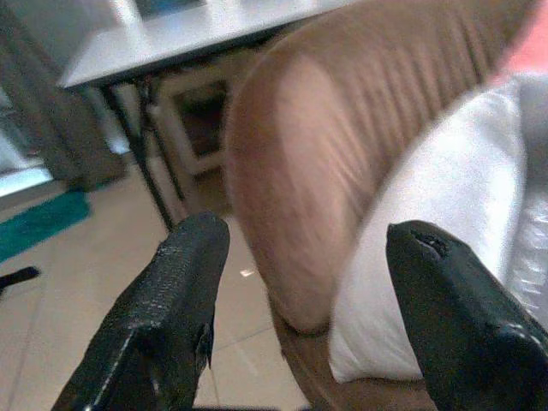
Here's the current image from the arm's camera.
Operator: Do you think the surface at <316, 191> or the surface at <522, 47> is closer to the camera?
Robot: It looks like the surface at <316, 191> is nearer.
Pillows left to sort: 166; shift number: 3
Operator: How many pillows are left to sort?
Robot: There are 166 pillows left to sort.
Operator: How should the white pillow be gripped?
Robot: Pinch an edge or corner firmly
Operator: Distance of the surface at <422, 257> from the lens?
Robot: The surface at <422, 257> sits about 79 millimeters away.
Operator: The surface at <461, 33> and the grey pillow seen at <445, 215>: which of them is farther from the lens?
Robot: the surface at <461, 33>
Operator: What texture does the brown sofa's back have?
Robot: Ribbed, with vertical lines
Operator: Is the surface at <347, 366> farther from the camera than the surface at <402, 233>, or is it the other way around?
Robot: The surface at <347, 366>, I'd say.
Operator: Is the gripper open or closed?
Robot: Open
